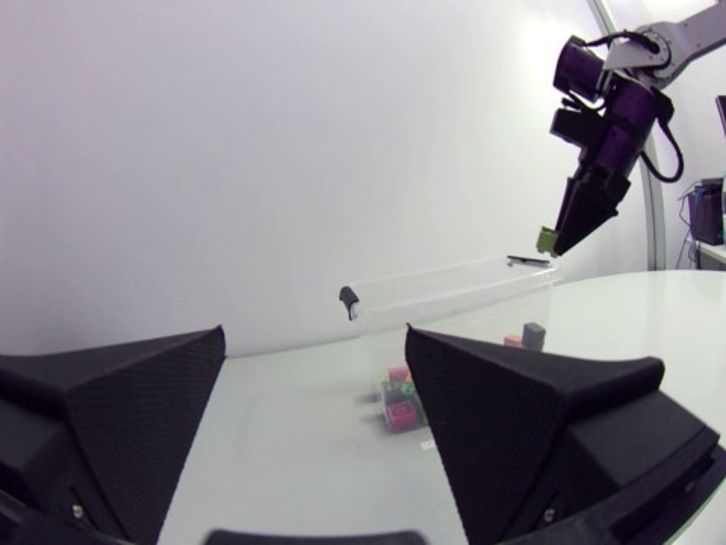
estimated 3D distance, pixel (209, 127) to pixel (545, 62) = 108.3cm
closer to camera (pixel (545, 62) vs pixel (209, 127)) = pixel (209, 127)
pixel (239, 165) distance to camera = 71.9cm
